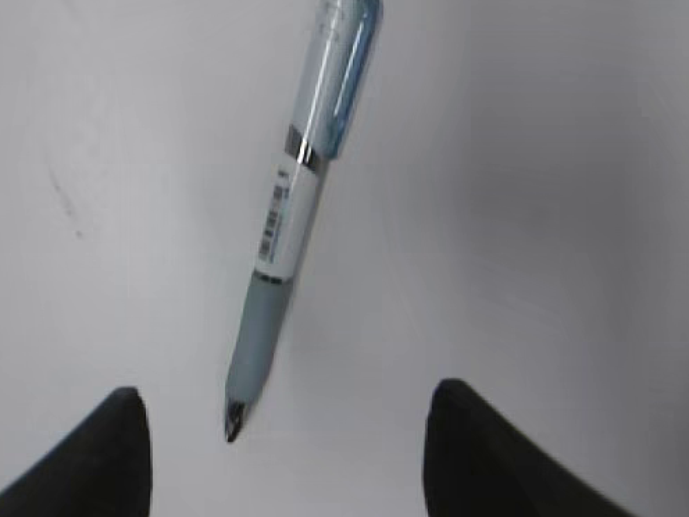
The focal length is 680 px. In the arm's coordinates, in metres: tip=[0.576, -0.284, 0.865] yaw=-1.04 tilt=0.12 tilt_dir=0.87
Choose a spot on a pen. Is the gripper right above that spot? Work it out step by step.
Pen: at (350, 10)
Where the gripper would land: (294, 300)
Offset right in the image ≈ 0.013 m
Offset up in the image ≈ 0.075 m
Image right, in the arm's axes = (cos(yaw), sin(yaw)) = (cos(-1.04), sin(-1.04)) = (0.506, -0.862)
Image up, in the arm's axes = (-sin(yaw), cos(yaw)) = (0.862, 0.506)
Move = offset right × image right + offset up × image up = 0.013 × (0.506, -0.862) + 0.075 × (0.862, 0.506) = (0.071, 0.027) m
Target = tip + move = (0.576, -0.284) + (0.071, 0.027) = (0.647, -0.257) m
Length of the move = √(0.071² + 0.027²) = 0.076 m
Lined up (within 0.02 m)? 0.076 ≥ 0.02, so no
